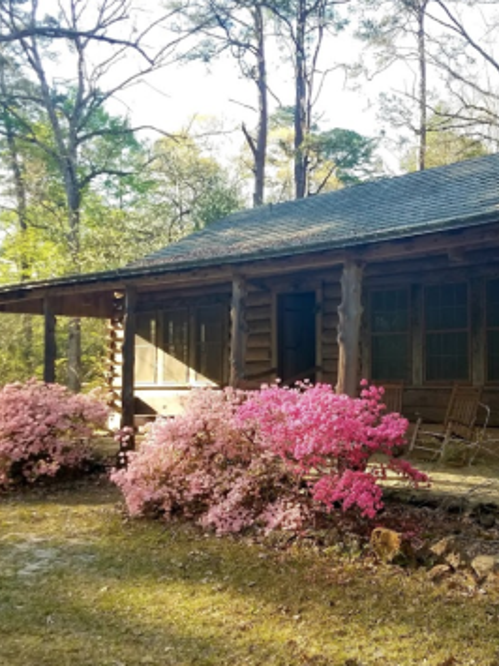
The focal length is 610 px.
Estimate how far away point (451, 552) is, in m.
4.502
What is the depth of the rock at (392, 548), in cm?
456.2
